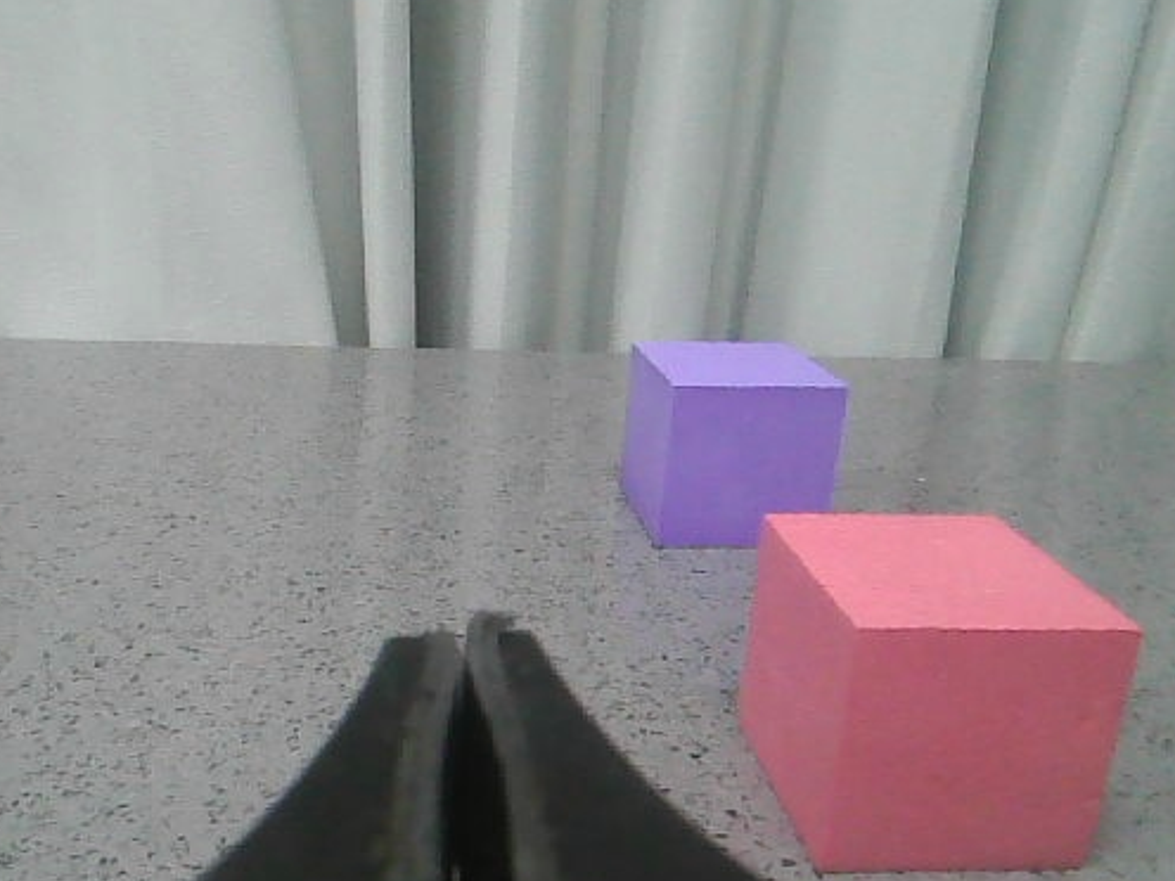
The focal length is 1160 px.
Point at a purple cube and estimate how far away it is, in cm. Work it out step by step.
Position in the image: (735, 422)
Opposite edges: (626, 444), (839, 444)
Size in pixels = 839 - 626 = 213 px
Actual size ~ 7.9 cm
Depth = focal length * actual size / size in pixels = 1160 * 7.9 / 213 = 43.0 cm
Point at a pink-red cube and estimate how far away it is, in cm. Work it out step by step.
Position in the image: (936, 687)
Opposite edges: (742, 690), (1126, 698)
Size in pixels = sqrt((1126 - 742)**2 + (698 - 690)**2) = 384 px
Actual size ~ 8.6 cm
Depth = focal length * actual size / size in pixels = 1160 * 8.6 / 384 = 26.0 cm
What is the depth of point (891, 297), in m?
0.67
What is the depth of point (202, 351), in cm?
63.4
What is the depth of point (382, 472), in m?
0.47
